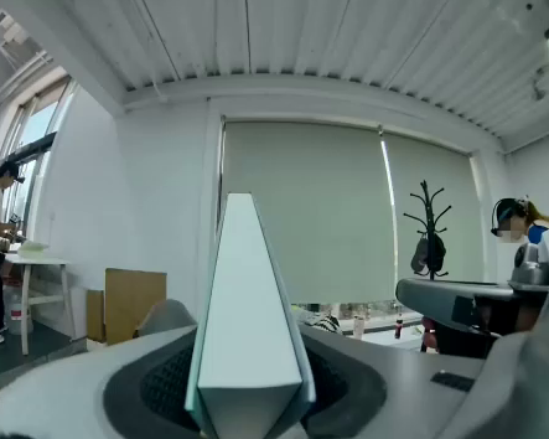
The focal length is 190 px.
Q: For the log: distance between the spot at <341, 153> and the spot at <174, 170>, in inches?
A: 65.8 inches
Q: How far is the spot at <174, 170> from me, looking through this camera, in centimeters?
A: 152.2 centimeters
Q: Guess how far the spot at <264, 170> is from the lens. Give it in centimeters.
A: 180.8 centimeters
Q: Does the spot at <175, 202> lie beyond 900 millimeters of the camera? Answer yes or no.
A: Yes
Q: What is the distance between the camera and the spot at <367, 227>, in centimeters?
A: 181.6 centimeters
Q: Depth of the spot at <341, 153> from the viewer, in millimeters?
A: 1936 millimeters
